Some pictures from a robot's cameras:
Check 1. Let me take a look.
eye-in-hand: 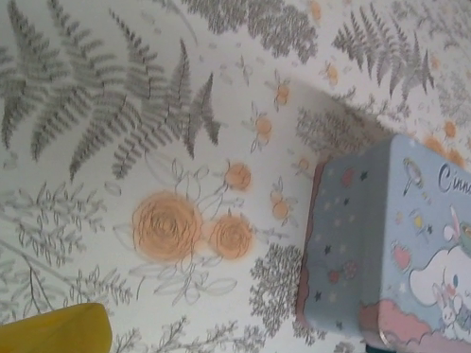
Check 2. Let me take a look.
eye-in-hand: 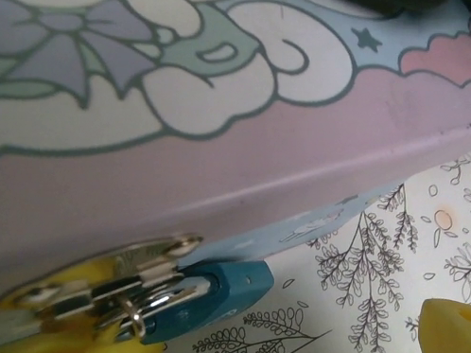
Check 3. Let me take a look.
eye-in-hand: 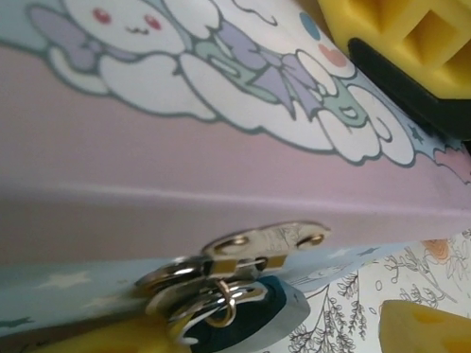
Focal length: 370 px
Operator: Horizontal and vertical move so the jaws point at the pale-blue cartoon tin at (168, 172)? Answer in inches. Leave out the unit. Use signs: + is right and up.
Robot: [-0.6, +2.2]
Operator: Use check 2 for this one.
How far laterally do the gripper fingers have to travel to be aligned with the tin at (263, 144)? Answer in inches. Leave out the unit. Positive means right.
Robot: -0.2
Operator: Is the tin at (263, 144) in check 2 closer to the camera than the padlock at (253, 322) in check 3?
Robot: yes
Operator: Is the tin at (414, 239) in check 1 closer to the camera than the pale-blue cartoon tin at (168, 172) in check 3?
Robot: no
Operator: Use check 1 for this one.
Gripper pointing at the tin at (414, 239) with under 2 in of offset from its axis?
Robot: no
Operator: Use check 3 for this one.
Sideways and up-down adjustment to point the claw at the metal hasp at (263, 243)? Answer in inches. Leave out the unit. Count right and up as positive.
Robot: [-0.2, +1.5]
